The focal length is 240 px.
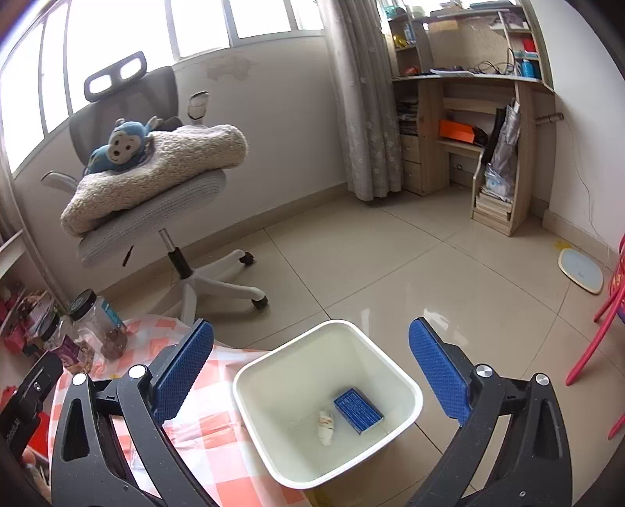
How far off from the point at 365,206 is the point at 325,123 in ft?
1.803

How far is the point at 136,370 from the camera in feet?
0.202

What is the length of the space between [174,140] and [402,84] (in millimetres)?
1258

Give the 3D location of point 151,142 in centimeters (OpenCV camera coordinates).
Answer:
(-43.9, -30.7, 49.5)

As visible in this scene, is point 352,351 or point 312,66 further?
point 312,66

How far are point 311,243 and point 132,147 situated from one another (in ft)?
2.820

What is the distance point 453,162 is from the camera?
135.1 centimetres

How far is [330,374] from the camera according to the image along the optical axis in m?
0.441

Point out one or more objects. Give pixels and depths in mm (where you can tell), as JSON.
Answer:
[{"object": "red chair leg", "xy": [594, 343]}, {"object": "white wad", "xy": [325, 427], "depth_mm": 433}, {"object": "bin", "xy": [250, 374], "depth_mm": 350}, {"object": "blue box", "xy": [358, 410], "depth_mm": 442}]

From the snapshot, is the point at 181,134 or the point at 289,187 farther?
the point at 289,187

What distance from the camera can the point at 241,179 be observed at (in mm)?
1223

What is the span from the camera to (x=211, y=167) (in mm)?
537

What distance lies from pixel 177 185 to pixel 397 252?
82.0 cm

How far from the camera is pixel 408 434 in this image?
0.399m

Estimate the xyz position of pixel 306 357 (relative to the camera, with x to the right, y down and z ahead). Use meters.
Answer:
(-0.010, 0.178, 0.395)

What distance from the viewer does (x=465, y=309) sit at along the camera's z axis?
24.93 inches

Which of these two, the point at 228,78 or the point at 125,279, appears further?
the point at 125,279

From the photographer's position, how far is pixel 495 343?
1.653 feet
